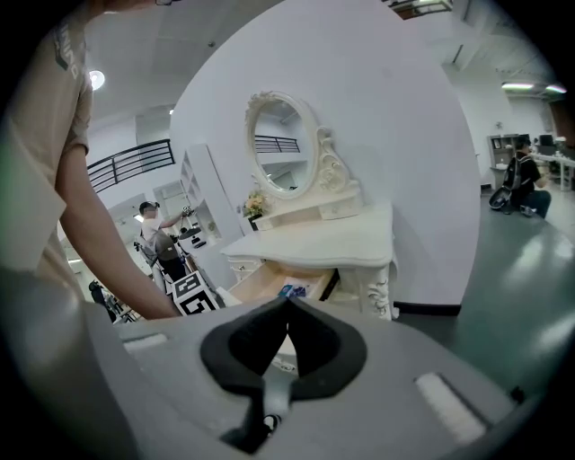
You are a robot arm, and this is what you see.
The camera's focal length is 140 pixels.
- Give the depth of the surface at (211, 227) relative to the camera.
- 1.92 meters from the camera.
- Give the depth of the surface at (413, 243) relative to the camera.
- 0.52 meters from the camera.
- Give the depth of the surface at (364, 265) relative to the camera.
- 0.27 meters from the camera.
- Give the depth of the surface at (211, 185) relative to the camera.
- 1.40 meters from the camera.
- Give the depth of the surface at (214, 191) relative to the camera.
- 1.42 meters from the camera.
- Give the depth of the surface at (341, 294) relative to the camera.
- 0.38 meters from the camera.
